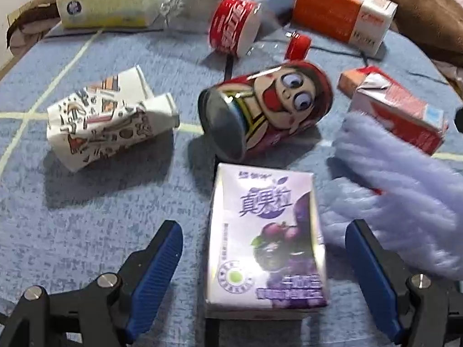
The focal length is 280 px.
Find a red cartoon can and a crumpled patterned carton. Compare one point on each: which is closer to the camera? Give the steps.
Red cartoon can: pixel (267, 111), depth ≈ 15.8 cm
Crumpled patterned carton: pixel (108, 120), depth ≈ 13.3 cm
Depths: 13.3 < 15.8
Answer: crumpled patterned carton
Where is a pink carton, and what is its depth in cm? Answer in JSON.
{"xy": [399, 111], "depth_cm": 17.1}
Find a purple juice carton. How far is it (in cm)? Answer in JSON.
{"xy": [265, 243], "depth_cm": 11.2}
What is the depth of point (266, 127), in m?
0.16
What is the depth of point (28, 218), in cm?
12.2
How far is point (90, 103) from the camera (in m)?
0.16
